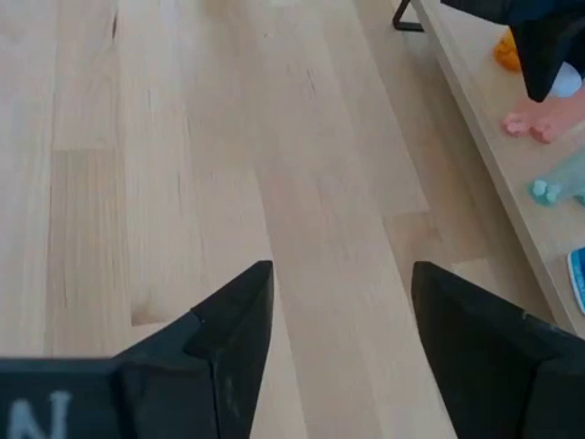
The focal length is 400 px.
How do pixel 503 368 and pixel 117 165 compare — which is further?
pixel 117 165

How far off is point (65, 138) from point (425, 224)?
28.0 centimetres

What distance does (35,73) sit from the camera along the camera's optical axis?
301mm

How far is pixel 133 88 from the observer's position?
31.5 cm

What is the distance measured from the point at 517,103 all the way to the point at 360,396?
284mm

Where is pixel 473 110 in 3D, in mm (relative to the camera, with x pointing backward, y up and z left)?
(-330, 92, -152)

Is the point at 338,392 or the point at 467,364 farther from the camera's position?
the point at 338,392

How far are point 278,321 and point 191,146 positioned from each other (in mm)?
146

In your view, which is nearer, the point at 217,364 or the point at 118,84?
the point at 217,364

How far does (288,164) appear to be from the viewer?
1.045 feet

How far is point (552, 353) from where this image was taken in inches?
2.40

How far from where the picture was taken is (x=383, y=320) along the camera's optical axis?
280 millimetres

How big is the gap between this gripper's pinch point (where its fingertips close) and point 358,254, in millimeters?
192

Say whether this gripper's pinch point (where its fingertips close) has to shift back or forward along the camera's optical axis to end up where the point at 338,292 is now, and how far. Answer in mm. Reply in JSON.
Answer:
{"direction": "forward", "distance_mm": 172}

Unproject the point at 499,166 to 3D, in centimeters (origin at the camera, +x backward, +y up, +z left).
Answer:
(-30.8, 4.2, -16.3)

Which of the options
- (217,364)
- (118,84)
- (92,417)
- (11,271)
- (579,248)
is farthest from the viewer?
(118,84)

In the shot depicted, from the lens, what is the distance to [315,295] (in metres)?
0.276

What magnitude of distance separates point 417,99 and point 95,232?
12.04 inches

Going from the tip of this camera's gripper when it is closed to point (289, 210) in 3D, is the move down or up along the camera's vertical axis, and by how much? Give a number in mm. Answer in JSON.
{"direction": "up", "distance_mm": 25}

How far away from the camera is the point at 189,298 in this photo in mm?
256

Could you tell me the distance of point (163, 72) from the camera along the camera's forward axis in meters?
0.329

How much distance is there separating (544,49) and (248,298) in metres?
0.267

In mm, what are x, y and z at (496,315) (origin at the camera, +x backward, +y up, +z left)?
(-75, -18, -39)

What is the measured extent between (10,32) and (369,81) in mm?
302

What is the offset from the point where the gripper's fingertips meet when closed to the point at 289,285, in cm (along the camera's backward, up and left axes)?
(-16.6, -2.7, 1.5)

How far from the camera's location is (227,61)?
350mm

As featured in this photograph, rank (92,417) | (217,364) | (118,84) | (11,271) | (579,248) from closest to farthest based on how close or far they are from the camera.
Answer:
1. (92,417)
2. (217,364)
3. (11,271)
4. (579,248)
5. (118,84)
